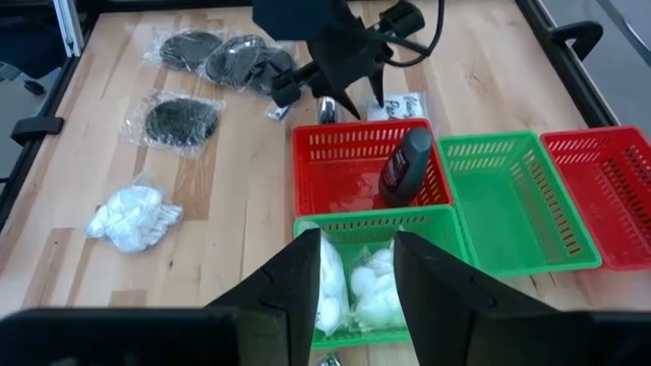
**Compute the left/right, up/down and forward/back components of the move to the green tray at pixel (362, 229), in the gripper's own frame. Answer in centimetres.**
2.5 to the right, 10.2 down, 19.8 forward

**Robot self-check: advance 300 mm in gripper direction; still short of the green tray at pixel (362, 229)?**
nope

